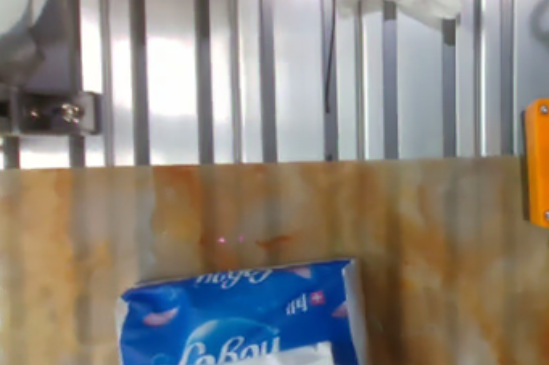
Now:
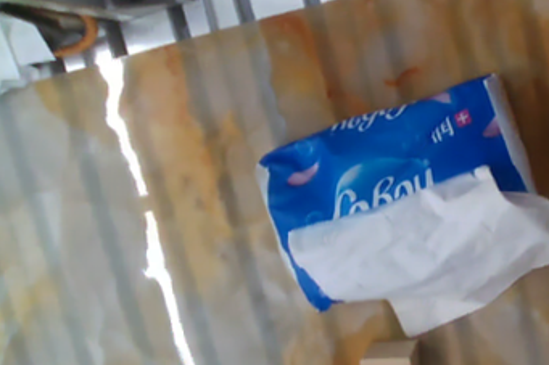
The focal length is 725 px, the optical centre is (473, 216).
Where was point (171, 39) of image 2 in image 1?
[65, 163]
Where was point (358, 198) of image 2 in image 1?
[206, 352]
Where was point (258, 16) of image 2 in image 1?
[153, 162]
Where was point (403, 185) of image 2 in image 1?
[250, 348]
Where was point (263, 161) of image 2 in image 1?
[124, 296]
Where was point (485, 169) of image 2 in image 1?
[327, 345]
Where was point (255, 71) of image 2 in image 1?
[138, 208]
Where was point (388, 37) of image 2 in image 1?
[269, 206]
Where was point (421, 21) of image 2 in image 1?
[300, 199]
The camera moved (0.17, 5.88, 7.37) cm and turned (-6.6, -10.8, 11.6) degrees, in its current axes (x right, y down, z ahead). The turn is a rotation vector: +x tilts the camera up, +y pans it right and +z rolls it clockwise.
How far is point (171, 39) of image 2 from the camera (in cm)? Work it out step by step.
Match in image 1: (65, 163)
Lens distortion: small
With the camera's turn undone = (65, 163) rotated by (6.6, 10.8, -11.6) degrees = (216, 151)
Disparity in y = 151 - 39 = 112 px
Pixels from centre = 151 - 216 = -65 px
Depth = (focal length · move down - pixels from centre · move ahead) / disparity = (725 · 5.88 - (-65) · 7.37) / 112 = (4263 - (-479.05)) / 112 = 4742.05 / 112 = 42.3 cm
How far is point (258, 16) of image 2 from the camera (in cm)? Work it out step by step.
Match in image 1: (153, 162)
Lens distortion: small
With the camera's turn undone = (153, 162) rotated by (6.6, 10.8, -11.6) degrees = (290, 132)
Disparity in y = 132 - 16 = 116 px
Pixels from centre = 132 - 216 = -84 px
Depth = (focal length · move down - pixels from centre · move ahead) / disparity = (725 · 5.88 - (-84) · 7.37) / 116 = (4263 - (-619.08)) / 116 = 4882.08 / 116 = 42.1 cm
